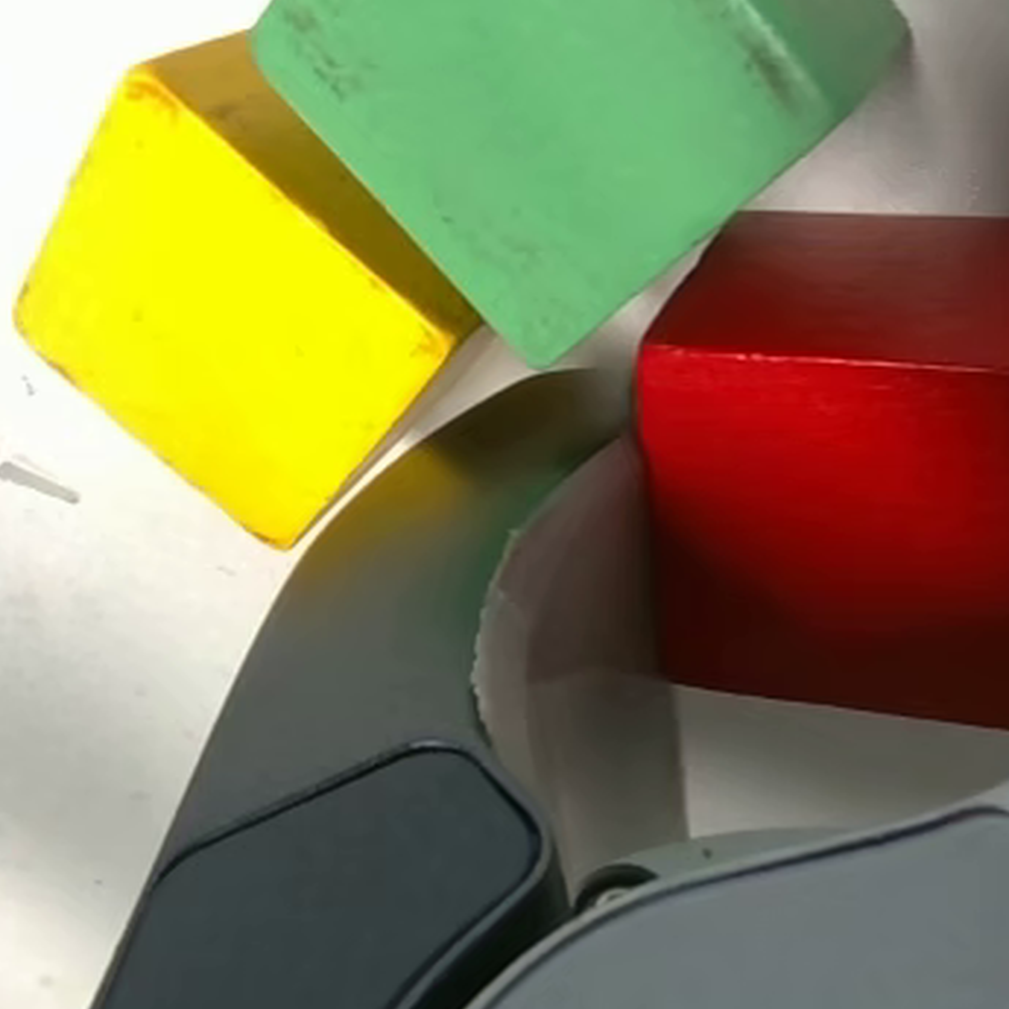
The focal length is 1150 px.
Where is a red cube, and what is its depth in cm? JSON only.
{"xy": [873, 384], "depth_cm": 10.2}
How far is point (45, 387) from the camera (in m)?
0.188
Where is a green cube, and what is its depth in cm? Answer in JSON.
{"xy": [580, 16], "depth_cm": 9.3}
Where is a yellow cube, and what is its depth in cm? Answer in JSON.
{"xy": [220, 288], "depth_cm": 11.6}
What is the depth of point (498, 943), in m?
0.065
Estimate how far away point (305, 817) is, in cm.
7.1
